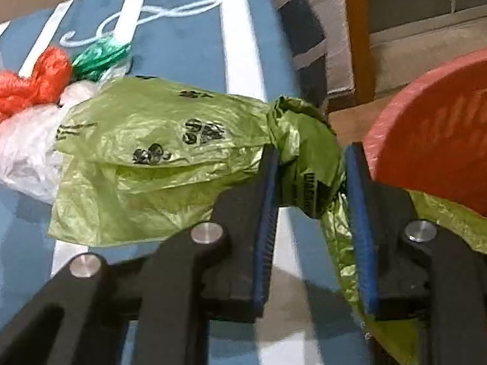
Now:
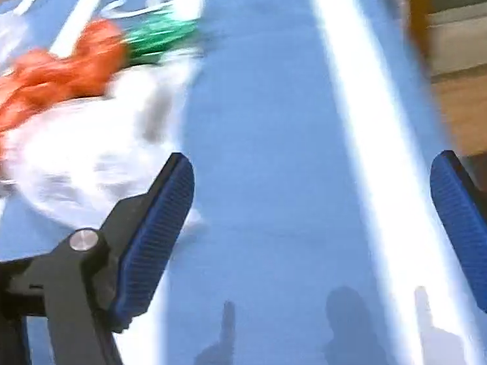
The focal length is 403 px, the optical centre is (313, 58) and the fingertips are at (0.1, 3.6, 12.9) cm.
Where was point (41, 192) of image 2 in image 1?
[9, 174]
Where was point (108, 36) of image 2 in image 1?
[58, 60]
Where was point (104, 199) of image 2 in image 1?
[56, 176]
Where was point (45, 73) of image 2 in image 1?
[11, 89]
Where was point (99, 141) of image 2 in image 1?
[53, 136]
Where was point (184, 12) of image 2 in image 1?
[122, 39]
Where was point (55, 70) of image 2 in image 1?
[19, 87]
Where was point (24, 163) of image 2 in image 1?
out of view
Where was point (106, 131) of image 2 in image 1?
[57, 129]
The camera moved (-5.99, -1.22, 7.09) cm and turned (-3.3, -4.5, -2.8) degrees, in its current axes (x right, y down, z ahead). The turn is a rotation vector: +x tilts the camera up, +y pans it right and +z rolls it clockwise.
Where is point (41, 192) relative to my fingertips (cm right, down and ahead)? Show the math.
In image 1: (9, 174)
Lens distortion: large, but it mostly cancels out here
Without the rotation = (9, 174) rotated by (3.3, 4.5, 2.8) degrees = (55, 131)
Parallax in y = 131 - 192 = -61 px
Pixels from centre = 131 - 58 = 73 px
Depth = (focal length × move down - pixels from centre × move ahead) / parallax = (403 × (-1.22) - 73 × 7.09) / (-61) = (-491.66 - 517.57) / (-61) = -1009.23 / (-61) = 16.5 cm
Right of the camera ≈ -14.1 cm
Down from the camera ≈ 7.0 cm
From the fingertips = (right, down, depth) - fingertips = (-14.1, 7.0, 16.5) - (0.1, 3.6, 12.9) = (-14.2, 3.4, 3.6) cm
Between the fingers? no
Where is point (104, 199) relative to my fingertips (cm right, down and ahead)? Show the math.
In image 1: (56, 176)
Lens distortion: large, but it mostly cancels out here
Without the rotation = (56, 176) rotated by (3.3, 4.5, 2.8) degrees = (97, 135)
Parallax in y = 135 - 199 = -64 px
Pixels from centre = 135 - 58 = 77 px
Depth = (focal length × move down - pixels from centre × move ahead) / parallax = (403 × (-1.22) - 77 × 7.09) / (-64) = (-491.66 - 545.93) / (-64) = -1037.59 / (-64) = 16.2 cm
Right of the camera ≈ -9.8 cm
Down from the camera ≈ 6.6 cm
From the fingertips = (right, down, depth) - fingertips = (-9.8, 6.6, 16.2) - (0.1, 3.6, 12.9) = (-9.9, 3.0, 3.3) cm
Between the fingers? no
